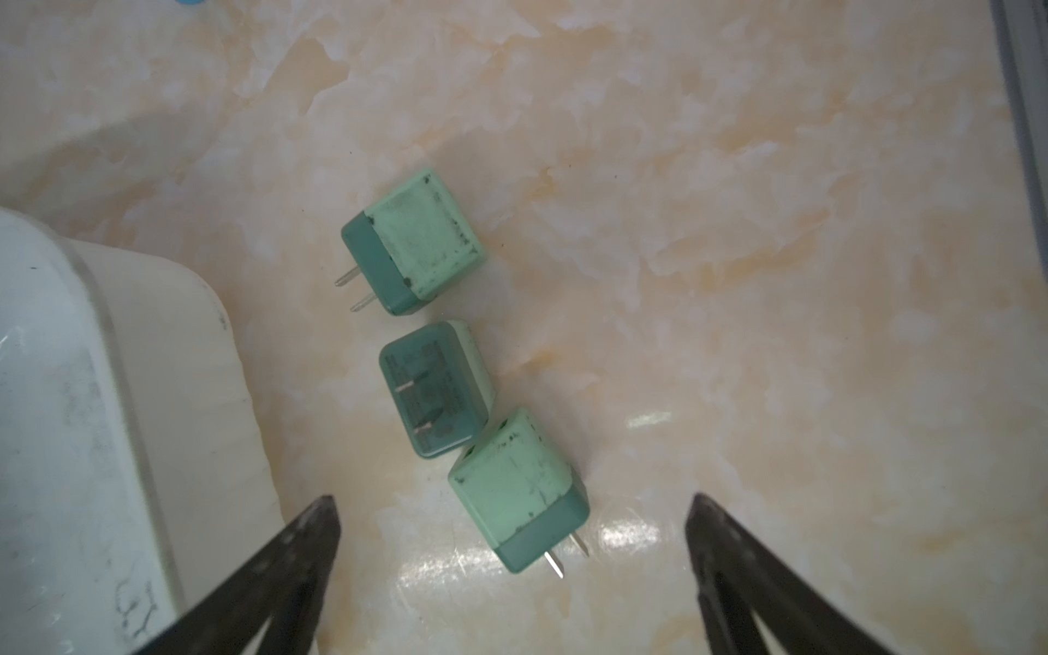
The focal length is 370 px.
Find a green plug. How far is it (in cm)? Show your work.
Location: (438, 380)
Endpoints: (417, 329), (464, 444)
Apparent size = √((464 − 417)² + (444 − 329)²) = 124 px
True size ≈ 4.2 cm
Depth = focal length × true size / apparent size = 370 × 4.2 / 124 = 12.5 cm
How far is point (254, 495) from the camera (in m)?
0.159
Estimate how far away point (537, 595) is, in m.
0.171
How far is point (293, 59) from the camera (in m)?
0.175
